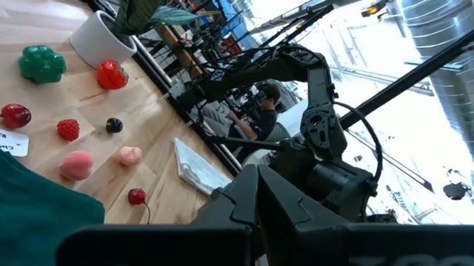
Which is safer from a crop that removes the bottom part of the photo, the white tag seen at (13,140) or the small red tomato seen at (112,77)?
the small red tomato
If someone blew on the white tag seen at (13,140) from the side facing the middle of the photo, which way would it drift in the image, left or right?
left
